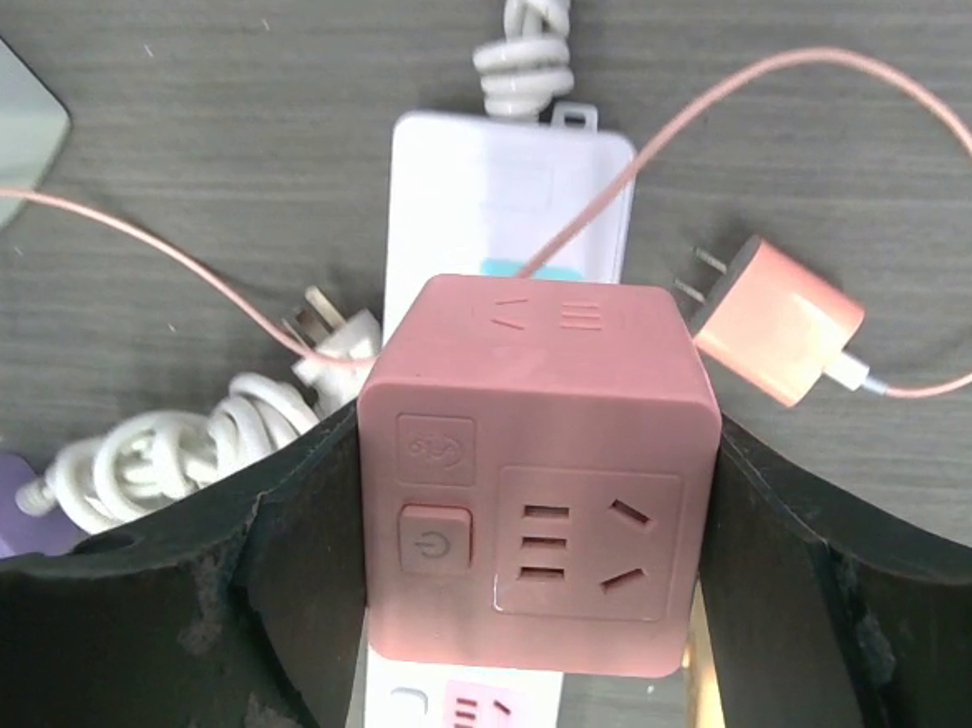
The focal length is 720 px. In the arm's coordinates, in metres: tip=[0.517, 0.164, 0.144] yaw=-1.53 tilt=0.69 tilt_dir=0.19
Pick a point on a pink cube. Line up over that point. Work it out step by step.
Pink cube: pixel (534, 413)
Where the gripper would land: (538, 413)
Error right in the image ≈ 0.004 m
Error up in the image ≈ 0.012 m
Image right, in the arm's axes = (cos(yaw), sin(yaw)) = (cos(-1.53), sin(-1.53)) = (0.041, -0.999)
Image up, in the arm's axes = (-sin(yaw), cos(yaw)) = (0.999, 0.041)
Move = error right · image right + error up · image up = 0.004 · (0.041, -0.999) + 0.012 · (0.999, 0.041) = (0.012, -0.004) m
New position = tip + move = (0.517, 0.164) + (0.012, -0.004) = (0.529, 0.160) m
Length of the move = √(0.012² + (-0.004)²) = 0.013 m
Lined up already (within 0.02 m)? 0.013 < 0.02, so yes
